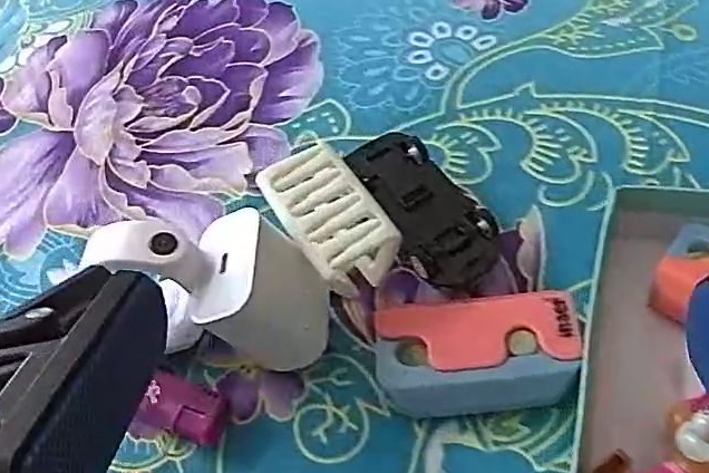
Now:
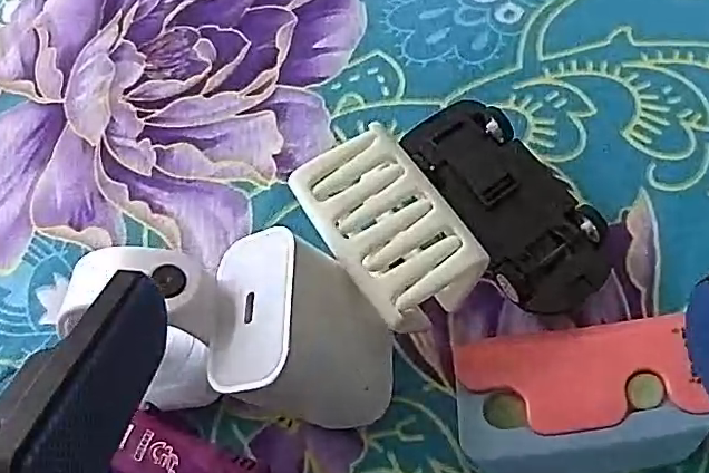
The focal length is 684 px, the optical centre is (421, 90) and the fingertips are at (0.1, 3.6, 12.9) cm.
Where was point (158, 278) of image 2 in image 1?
[153, 250]
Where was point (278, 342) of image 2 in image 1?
[244, 284]
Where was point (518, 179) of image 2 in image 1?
[431, 189]
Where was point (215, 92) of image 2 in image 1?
[199, 127]
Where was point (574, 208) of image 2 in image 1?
[473, 210]
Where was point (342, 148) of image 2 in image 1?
[297, 157]
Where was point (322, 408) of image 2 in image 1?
[274, 343]
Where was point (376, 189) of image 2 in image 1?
[320, 184]
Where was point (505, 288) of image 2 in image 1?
[417, 267]
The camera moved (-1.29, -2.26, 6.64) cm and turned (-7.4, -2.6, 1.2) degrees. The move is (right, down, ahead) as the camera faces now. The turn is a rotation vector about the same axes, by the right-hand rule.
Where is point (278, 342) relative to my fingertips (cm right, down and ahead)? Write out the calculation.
Match in image 1: (244, 284)
Lens distortion: significant, but it mostly cancels in the depth
Corrected for the turn = (244, 284) rotated by (7.4, 2.6, -1.2) degrees = (284, 193)
Disparity in y = 193 − 342 = -149 px
Pixels from centre = 193 − 90 = 103 px
Depth = (focal length × move down − pixels from centre × move ahead) / disparity = (684 × (-2.26) − 103 × 6.64) / (-149) = (-1545.84 − 683.92) / (-149) = -2229.76 / (-149) = 15.0 cm
Right of the camera ≈ -3.4 cm
Down from the camera ≈ 5.9 cm
From the fingertips = (right, down, depth) − fingertips = (-3.4, 5.9, 15.0) − (0.1, 3.6, 12.9) = (-3.5, 2.3, 2.1) cm
Between the fingers? no
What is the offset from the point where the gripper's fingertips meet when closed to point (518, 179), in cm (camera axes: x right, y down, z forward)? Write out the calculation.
Match in image 1: (431, 189)
Lens distortion: small
Corrected for the turn = (431, 189) rotated by (7.4, 2.6, -1.2) degrees = (463, 100)
Disparity in y = 100 − 179 = -79 px
Pixels from centre = 100 − 90 = 10 px
Depth = (focal length × move down − pixels from centre × move ahead) / disparity = (684 × (-2.26) − 10 × 6.64) / (-79) = (-1545.84 − 66.4) / (-79) = -1612.24 / (-79) = 20.4 cm
Right of the camera = (x − centre x) × depth / focal length = (518 − 421) × 20.4 / 684 = 2.9 cm
Down from the camera = (y − centre y) × depth / focal length = (179 − 90) × 20.4 / 684 = 2.7 cm
From the fingertips = (right, down, depth) − fingertips = (2.9, 2.7, 20.4) − (0.1, 3.6, 12.9) = (2.8, -0.9, 7.5) cm
Between the fingers? no
